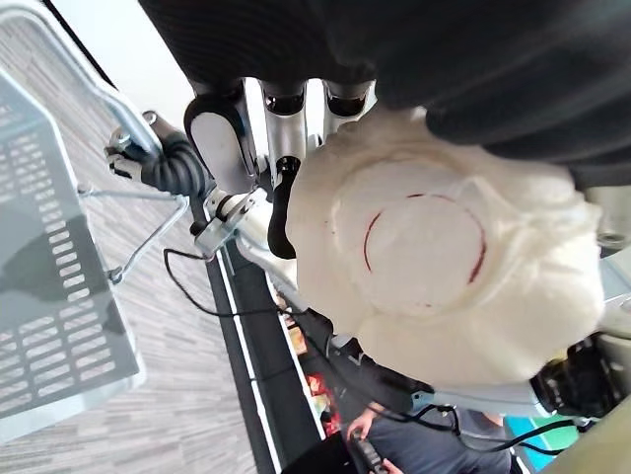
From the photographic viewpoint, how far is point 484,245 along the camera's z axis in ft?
0.225

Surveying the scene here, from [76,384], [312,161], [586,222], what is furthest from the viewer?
[76,384]

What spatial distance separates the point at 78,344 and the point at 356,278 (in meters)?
0.307

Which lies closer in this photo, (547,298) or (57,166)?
(547,298)

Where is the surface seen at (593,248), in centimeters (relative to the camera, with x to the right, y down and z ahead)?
(6.2, 0.0, 6.8)

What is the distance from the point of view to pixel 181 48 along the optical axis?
7.3 centimetres

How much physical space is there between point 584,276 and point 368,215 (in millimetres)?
50

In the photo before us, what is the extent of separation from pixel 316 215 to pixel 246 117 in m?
0.043

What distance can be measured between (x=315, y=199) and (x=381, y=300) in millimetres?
35

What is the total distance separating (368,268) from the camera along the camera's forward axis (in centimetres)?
8.3

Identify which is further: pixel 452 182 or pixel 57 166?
pixel 57 166

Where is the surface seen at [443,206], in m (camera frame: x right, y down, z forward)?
(0.028, -0.009, 0.071)

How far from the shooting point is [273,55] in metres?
0.072

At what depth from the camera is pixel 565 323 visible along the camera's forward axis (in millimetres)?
68

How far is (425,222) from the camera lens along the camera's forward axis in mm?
73

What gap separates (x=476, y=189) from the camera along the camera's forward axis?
68mm

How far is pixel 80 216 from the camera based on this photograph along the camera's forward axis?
1.050 ft

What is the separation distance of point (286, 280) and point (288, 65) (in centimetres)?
33.6

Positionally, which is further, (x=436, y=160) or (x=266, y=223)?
(x=266, y=223)

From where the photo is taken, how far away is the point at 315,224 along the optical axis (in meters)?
0.090

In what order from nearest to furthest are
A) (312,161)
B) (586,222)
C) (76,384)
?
(586,222)
(312,161)
(76,384)

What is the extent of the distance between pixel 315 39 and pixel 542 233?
6.6cm

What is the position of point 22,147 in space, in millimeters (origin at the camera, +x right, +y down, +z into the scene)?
(-333, -109, 327)
